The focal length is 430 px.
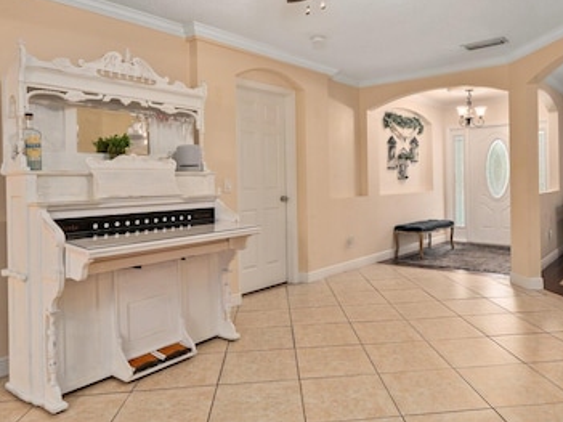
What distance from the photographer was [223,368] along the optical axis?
9.45 feet

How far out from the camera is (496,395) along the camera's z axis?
232 cm

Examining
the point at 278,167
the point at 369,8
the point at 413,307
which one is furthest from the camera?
the point at 278,167

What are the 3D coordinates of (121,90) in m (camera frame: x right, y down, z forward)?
(-1.05, -0.82, 2.95)

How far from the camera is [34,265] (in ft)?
8.17

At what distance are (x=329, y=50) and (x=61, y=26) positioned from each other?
2.37 m

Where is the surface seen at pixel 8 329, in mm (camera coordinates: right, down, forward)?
(-1599, 688, 2809)

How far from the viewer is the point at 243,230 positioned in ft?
10.2

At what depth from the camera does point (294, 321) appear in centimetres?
370

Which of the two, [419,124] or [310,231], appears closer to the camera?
[310,231]

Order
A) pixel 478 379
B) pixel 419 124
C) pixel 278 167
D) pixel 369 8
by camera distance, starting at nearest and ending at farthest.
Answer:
pixel 478 379 < pixel 369 8 < pixel 278 167 < pixel 419 124

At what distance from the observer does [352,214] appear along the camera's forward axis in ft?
18.3

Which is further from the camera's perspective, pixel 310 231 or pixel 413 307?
pixel 310 231

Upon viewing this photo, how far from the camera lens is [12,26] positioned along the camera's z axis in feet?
9.36

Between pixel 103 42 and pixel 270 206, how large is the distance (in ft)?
7.44

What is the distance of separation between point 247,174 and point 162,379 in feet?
7.39

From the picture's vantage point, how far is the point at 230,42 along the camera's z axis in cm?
387

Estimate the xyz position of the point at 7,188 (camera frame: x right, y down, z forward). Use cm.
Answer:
(-158, -15, 270)

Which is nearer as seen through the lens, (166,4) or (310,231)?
(166,4)

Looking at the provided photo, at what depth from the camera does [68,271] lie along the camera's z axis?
92.3 inches

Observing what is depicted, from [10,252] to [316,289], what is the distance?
2875 millimetres

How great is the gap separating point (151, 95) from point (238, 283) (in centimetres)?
192

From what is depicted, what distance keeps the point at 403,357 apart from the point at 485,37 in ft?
9.72
